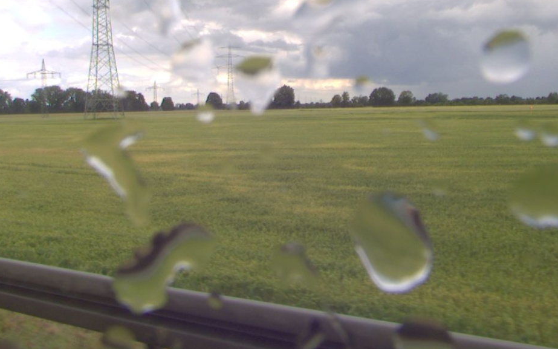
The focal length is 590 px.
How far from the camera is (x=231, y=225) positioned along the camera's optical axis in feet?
48.3

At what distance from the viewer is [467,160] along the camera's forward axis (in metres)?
32.2

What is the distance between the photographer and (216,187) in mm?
21931

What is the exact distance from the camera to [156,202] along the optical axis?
18430 millimetres

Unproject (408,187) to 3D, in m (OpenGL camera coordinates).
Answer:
(4.79, -0.43, -22.09)

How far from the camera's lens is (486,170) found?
27.7 metres

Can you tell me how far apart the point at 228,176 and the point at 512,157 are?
56.3 ft

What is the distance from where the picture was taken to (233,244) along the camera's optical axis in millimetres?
12347

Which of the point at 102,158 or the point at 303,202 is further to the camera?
the point at 102,158

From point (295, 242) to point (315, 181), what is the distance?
10.9 m

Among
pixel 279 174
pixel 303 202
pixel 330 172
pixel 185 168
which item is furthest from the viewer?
pixel 185 168

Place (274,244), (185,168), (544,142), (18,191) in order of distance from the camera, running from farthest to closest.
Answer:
1. (544,142)
2. (185,168)
3. (18,191)
4. (274,244)

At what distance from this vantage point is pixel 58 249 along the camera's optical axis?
11.3 metres

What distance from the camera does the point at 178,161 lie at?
109 ft

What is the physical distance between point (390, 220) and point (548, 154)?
23089 millimetres

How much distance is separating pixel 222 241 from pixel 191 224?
1.99 meters

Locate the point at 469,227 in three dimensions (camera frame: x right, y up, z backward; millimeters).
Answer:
(4565, -1209, -14481)

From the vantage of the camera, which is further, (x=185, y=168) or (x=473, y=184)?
(x=185, y=168)

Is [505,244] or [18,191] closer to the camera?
[505,244]

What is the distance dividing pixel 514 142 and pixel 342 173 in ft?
80.0

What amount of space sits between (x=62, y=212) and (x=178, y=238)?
5.84 meters

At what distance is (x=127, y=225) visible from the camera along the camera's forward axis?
15.0 m

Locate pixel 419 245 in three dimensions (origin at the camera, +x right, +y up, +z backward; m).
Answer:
(2.97, -1.42, -12.74)
